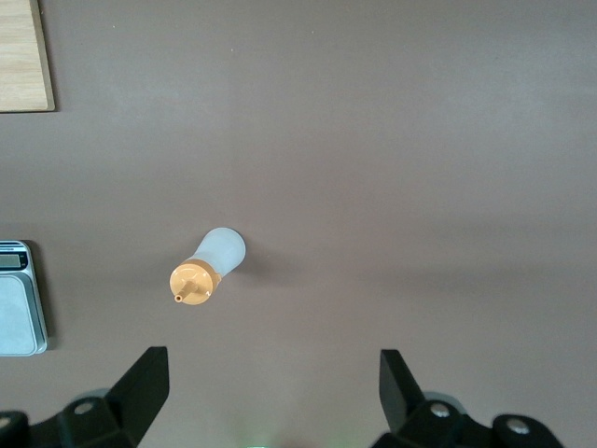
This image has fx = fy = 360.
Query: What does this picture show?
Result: A squeeze bottle stands on a plain grey surface, with part of a digital scale and a wooden board at the left and two black gripper fingers at the bottom.
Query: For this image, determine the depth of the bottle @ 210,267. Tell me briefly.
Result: Looks like 44.0cm.
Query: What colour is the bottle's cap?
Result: Light orange
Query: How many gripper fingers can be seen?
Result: Two
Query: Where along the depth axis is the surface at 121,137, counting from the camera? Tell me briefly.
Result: About 55.2cm.
